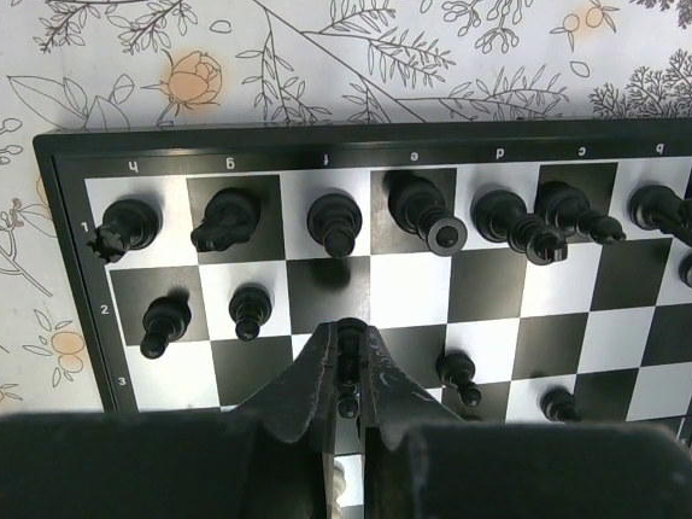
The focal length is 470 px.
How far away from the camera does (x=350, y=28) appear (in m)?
0.17

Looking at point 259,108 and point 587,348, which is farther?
point 587,348

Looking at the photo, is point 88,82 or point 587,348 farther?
point 587,348

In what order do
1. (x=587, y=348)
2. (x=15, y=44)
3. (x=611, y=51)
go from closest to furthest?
(x=15, y=44) < (x=611, y=51) < (x=587, y=348)

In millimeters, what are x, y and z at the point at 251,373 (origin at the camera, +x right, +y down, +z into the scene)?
(-38, 46, 190)

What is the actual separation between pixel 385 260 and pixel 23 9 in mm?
145

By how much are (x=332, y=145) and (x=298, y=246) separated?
3.8cm

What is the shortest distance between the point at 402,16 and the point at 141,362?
0.16 metres

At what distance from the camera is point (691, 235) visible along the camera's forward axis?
15.9cm

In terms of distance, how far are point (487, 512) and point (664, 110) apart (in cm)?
20.9

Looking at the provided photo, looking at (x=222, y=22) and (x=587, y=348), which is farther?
(x=587, y=348)

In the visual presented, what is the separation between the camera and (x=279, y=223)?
0.17 metres

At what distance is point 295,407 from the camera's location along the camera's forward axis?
82 millimetres

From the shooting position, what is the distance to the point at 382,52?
16.9cm

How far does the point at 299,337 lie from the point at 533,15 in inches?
5.84

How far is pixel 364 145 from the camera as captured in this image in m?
0.16

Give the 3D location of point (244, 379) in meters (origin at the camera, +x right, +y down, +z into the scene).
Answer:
(-0.042, 0.049, 0.191)

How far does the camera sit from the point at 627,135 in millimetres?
172

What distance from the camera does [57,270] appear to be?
0.18 m

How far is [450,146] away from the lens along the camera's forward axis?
0.17 meters

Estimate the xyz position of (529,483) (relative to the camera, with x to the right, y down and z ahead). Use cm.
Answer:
(1.2, 1.5, 3.0)

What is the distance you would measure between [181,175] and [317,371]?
0.09 m

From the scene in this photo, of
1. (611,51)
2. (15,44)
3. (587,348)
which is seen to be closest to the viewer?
(15,44)
